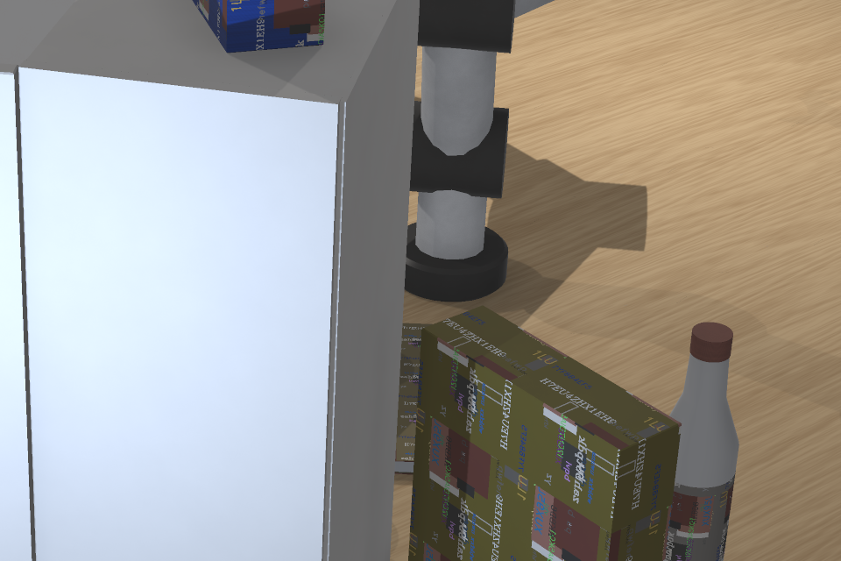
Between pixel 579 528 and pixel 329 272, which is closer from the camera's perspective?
pixel 329 272

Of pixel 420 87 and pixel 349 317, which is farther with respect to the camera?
pixel 420 87

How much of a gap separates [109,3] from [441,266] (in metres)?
0.766

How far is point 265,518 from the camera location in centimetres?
147.9

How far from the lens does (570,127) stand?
2546 mm

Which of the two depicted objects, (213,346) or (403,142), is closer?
(213,346)

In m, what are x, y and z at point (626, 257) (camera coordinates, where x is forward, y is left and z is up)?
(2.282, -0.204, 0.023)

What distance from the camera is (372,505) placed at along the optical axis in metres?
1.671

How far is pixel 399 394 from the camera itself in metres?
2.006

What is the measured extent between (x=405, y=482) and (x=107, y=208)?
1.921 feet

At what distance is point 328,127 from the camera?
1342 millimetres

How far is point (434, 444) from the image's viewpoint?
63.93 inches

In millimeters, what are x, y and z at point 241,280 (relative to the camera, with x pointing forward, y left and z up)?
(1400, 108, 0)

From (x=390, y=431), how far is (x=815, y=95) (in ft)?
3.623

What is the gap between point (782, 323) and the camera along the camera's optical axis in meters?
2.180

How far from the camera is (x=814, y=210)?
7.854ft

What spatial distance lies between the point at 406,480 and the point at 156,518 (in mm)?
448
